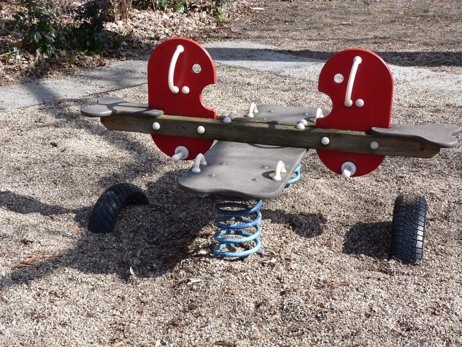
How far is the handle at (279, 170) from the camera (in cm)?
373.1
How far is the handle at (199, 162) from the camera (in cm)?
381.6
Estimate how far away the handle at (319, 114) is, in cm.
460.6
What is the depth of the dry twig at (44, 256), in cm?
379.5
